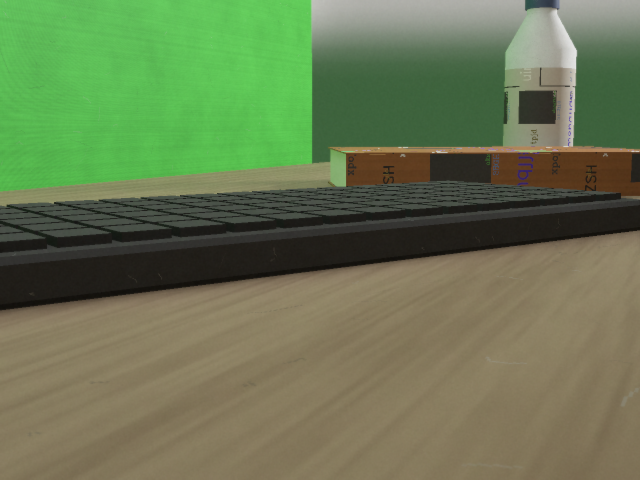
Question: What's the distance between the bottle @ x=540, y=81 and the keyboard @ x=277, y=234, in cm? Return JSON.
Answer: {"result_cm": 53.3}

Question: Is it the book @ x=491, y=166 or the keyboard @ x=277, y=234 that's farther from the camera? Return JSON.
Answer: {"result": "book"}

Question: Distance of the surface at x=404, y=231 from the lens, in cm? Return JSON.
Answer: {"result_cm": 30.1}

